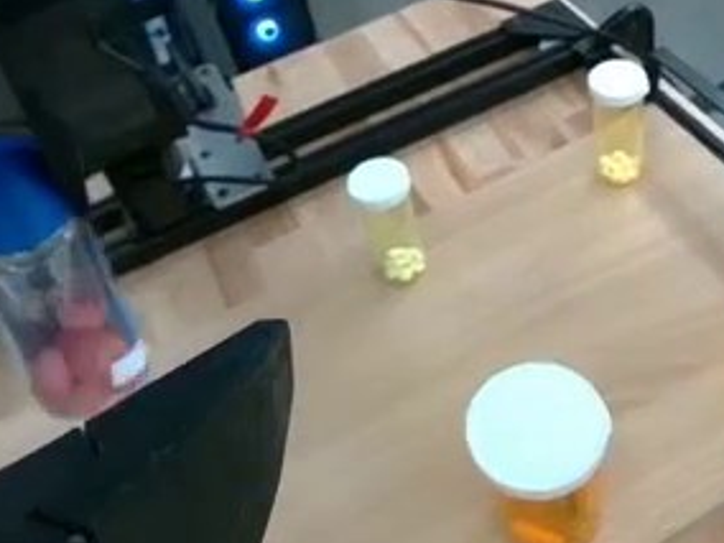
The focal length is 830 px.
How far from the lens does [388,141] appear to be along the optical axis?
66.4cm

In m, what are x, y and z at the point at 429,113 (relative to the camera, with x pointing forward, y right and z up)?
(0.667, 0.056, 0.129)

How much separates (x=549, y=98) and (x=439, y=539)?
1.468ft

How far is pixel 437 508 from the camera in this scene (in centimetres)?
32.1

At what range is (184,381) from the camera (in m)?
0.089

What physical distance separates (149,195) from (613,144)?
0.361 m

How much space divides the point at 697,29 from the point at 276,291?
1.895m

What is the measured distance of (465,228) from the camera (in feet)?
1.337

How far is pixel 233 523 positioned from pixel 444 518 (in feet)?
0.796

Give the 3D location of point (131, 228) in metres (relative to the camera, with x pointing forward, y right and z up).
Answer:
(0.661, -0.174, 0.034)

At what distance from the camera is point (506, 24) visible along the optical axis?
0.712 metres

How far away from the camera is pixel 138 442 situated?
0.075m

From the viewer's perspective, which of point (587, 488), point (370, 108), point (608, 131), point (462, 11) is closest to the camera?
point (587, 488)

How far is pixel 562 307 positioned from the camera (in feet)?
1.194

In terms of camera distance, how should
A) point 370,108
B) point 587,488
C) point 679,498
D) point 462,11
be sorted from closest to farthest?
point 587,488, point 679,498, point 370,108, point 462,11

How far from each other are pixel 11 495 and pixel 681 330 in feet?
1.045

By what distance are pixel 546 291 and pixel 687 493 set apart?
0.109m

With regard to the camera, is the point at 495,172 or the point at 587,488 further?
the point at 495,172

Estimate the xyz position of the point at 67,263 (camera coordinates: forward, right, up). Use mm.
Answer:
(272, -91, 3)

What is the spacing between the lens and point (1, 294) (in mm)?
273

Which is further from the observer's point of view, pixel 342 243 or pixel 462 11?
pixel 462 11

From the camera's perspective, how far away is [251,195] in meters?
0.650

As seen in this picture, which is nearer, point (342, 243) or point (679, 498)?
point (679, 498)
